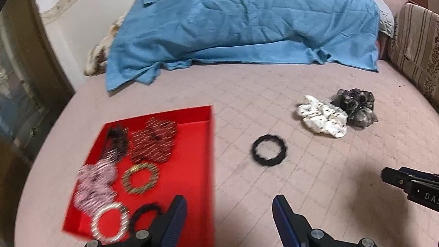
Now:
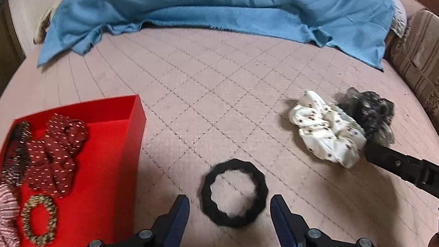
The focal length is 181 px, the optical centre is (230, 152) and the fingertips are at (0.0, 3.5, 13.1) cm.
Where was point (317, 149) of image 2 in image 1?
[314, 126]
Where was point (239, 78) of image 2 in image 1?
[266, 95]
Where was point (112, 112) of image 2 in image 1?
[194, 116]
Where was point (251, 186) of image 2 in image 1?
[278, 147]
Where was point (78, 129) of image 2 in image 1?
[173, 125]
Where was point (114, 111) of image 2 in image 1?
[195, 115]
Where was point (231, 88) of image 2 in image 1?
[262, 101]
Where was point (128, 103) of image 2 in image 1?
[206, 110]
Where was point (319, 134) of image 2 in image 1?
[314, 118]
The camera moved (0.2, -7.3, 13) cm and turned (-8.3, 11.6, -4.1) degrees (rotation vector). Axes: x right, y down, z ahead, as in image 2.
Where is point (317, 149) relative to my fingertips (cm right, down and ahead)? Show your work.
In image 1: (314, 126)
Lens distortion: small
Without the rotation = (314, 126) rotated by (8.3, -11.6, 4.1) degrees = (277, 106)
Disparity in y = 106 − 149 = -43 px
Pixels from centre = 106 − 152 = -46 px
Depth = (focal length × move down − pixels from centre × move ahead) / disparity = (181 × (-7.3) − (-46) × 13) / (-43) = (-1321.3 − (-598)) / (-43) = -723.3 / (-43) = 16.8 cm
Right of the camera ≈ 8.8 cm
Down from the camera ≈ -0.3 cm
Offset = (right, down, depth) − fingertips = (8.8, -0.3, 16.8) − (0.0, 3.5, 13.1) = (8.8, -3.8, 3.7) cm
Would the fingertips close on that exact spot? no
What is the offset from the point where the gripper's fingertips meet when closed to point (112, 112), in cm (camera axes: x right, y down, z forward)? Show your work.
In image 1: (194, 116)
Lens distortion: too large to triangulate
Depth ≈ 15.3 cm
Right of the camera ≈ -12.1 cm
Down from the camera ≈ -4.1 cm
Offset = (right, down, depth) − fingertips = (-12.1, -4.1, 15.3) − (0.0, 3.5, 13.1) = (-12.1, -7.6, 2.2) cm
Would the fingertips close on that exact spot? no
